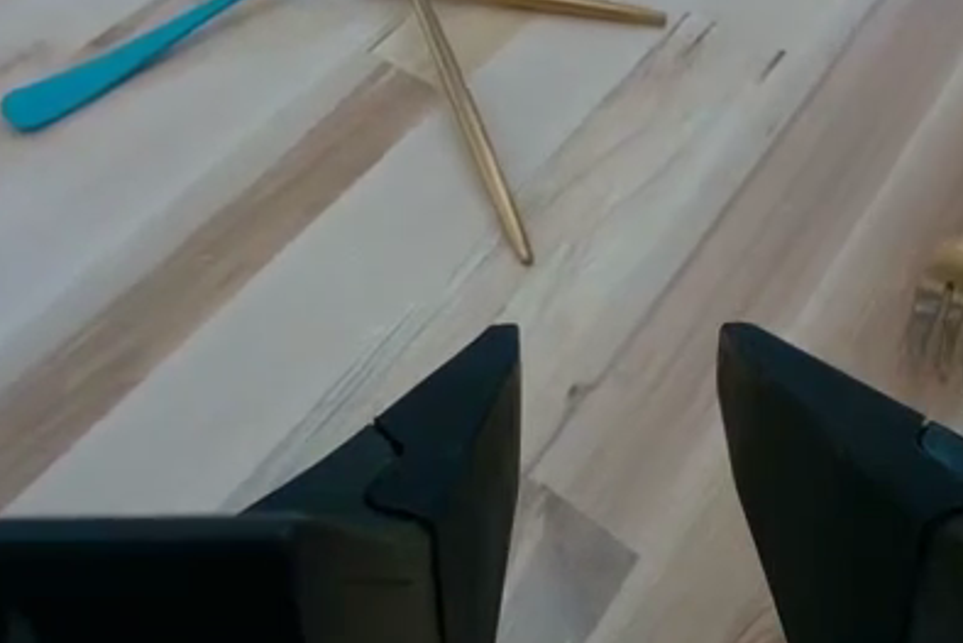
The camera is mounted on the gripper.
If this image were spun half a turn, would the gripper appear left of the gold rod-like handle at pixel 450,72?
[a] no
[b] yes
b

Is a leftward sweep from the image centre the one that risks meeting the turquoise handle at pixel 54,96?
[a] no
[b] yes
b

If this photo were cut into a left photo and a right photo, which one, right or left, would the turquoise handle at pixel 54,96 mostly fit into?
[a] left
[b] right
a

